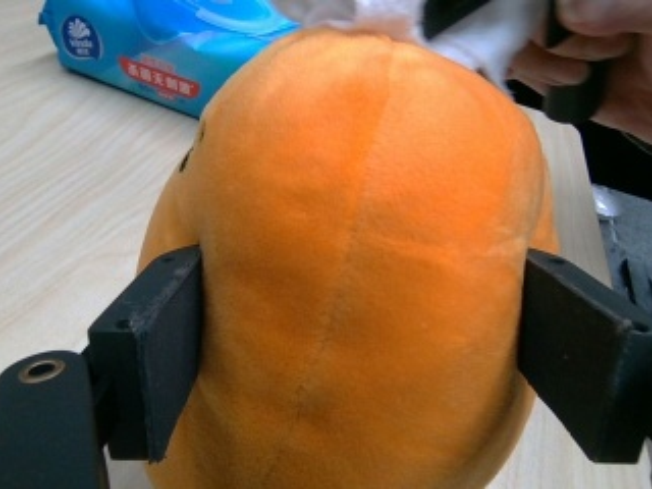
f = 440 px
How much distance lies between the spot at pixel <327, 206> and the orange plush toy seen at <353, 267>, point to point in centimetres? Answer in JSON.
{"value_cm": 1.1}
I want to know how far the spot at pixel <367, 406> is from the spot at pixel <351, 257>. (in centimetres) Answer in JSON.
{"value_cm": 2.5}
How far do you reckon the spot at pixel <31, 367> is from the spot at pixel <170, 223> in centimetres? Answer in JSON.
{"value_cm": 4.2}
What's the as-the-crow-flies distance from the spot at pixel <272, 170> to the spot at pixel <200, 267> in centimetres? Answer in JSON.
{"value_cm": 2.4}
